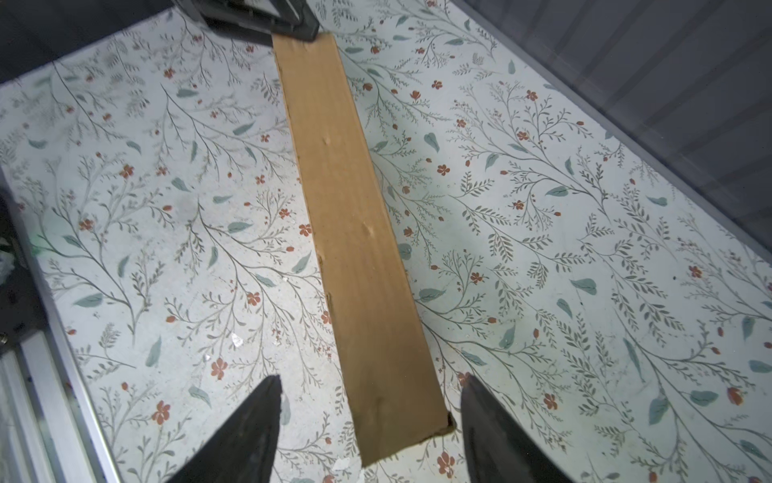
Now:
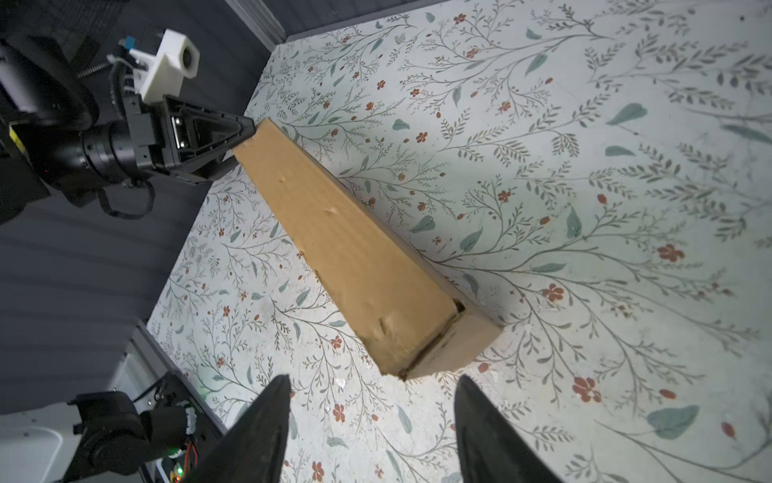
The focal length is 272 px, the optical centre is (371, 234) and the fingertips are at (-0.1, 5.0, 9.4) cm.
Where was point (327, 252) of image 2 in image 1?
[348, 280]
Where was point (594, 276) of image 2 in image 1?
[499, 385]
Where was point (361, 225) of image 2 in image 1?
[393, 271]
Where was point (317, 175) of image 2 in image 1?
[367, 169]
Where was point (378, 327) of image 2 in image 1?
[373, 408]
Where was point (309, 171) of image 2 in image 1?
[359, 156]
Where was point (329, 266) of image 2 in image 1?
[346, 300]
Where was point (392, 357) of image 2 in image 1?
[376, 447]
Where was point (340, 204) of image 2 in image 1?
[380, 228]
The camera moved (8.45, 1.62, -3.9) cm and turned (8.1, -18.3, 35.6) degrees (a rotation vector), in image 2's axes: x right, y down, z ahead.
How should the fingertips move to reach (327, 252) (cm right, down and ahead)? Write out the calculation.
Same point in image 1: (348, 280)
Lens distortion: small
Without the rotation = (348, 280) rotated by (-8.1, 18.3, -35.6) degrees = (478, 299)
Disparity in x = 478 − 327 = 151 px
Pixels from centre = 478 − 371 = 107 px
Depth = (focal length × move right − pixels from centre × move ahead) / disparity = (272 × 8.45 − 107 × (-3.9)) / 151 = (2298.4 − (-417.3)) / 151 = 2715.7 / 151 = 18.0 cm
Right of the camera = (x − centre x) × depth / focal length = (327 − 371) × 18.0 / 272 = -2.9 cm
Down from the camera = (y − centre y) × depth / focal length = (252 − 234) × 18.0 / 272 = 1.2 cm
From the fingertips = (right, down, depth) − fingertips = (-2.9, 1.2, 18.0) − (-0.1, 5.0, 9.4) = (-2.8, -3.8, 8.6) cm
Would the fingertips close on that exact spot? no
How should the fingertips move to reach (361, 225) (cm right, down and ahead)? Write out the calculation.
Same point in image 1: (393, 271)
Lens distortion: small
Without the rotation = (393, 271) rotated by (-8.1, 18.3, -35.6) degrees = (515, 263)
Disparity in x = 515 − 361 = 154 px
Pixels from centre = 515 − 371 = 144 px
Depth = (focal length × move right − pixels from centre × move ahead) / disparity = (272 × 8.45 − 144 × (-3.9)) / 154 = (2298.4 − (-561.6)) / 154 = 2860 / 154 = 18.6 cm
Right of the camera = (x − centre x) × depth / focal length = (361 − 371) × 18.6 / 272 = -0.7 cm
Down from the camera = (y − centre y) × depth / focal length = (225 − 234) × 18.6 / 272 = -0.6 cm
From the fingertips = (right, down, depth) − fingertips = (-0.7, -0.6, 18.6) − (-0.1, 5.0, 9.4) = (-0.6, -5.6, 9.2) cm
Would the fingertips close on that exact spot? no
